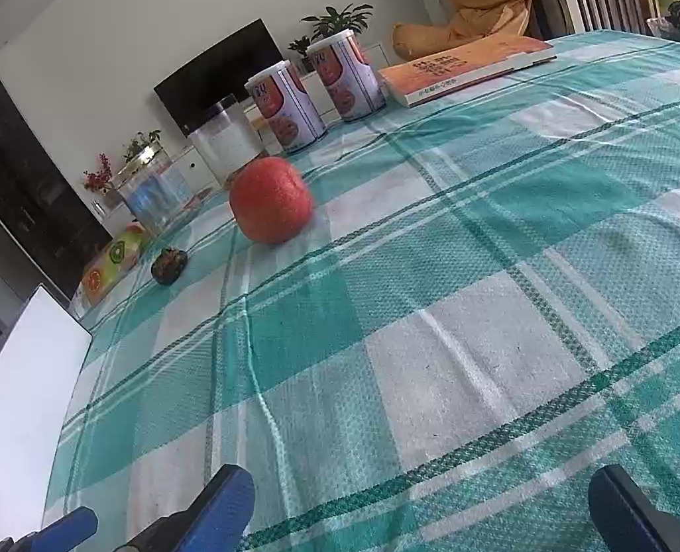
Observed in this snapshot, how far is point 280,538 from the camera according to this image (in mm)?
136

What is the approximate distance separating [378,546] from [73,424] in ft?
1.136

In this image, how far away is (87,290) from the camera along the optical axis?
21.61 inches

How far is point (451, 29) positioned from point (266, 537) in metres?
2.304

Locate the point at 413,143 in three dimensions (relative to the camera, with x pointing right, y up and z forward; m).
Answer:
(0.062, 0.123, 0.357)

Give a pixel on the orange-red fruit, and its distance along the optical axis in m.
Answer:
(271,200), 0.293 m

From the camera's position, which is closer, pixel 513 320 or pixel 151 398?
pixel 513 320

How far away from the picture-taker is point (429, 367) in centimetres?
16.4

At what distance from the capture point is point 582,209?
0.190 metres

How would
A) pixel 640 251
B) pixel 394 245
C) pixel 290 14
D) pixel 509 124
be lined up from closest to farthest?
pixel 640 251 → pixel 394 245 → pixel 509 124 → pixel 290 14

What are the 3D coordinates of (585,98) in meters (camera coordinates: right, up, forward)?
(0.205, 0.171, 0.293)

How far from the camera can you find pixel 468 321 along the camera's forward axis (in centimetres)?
17.3

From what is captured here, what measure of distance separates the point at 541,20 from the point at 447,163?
2.428 metres

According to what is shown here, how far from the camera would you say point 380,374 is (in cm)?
17.5

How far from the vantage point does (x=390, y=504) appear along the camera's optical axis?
126 mm

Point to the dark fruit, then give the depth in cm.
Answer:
(170, 265), 40.3 cm

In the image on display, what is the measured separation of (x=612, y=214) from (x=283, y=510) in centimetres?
21.3

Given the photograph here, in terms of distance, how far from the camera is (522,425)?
12.4cm

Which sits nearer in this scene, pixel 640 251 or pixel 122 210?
pixel 640 251
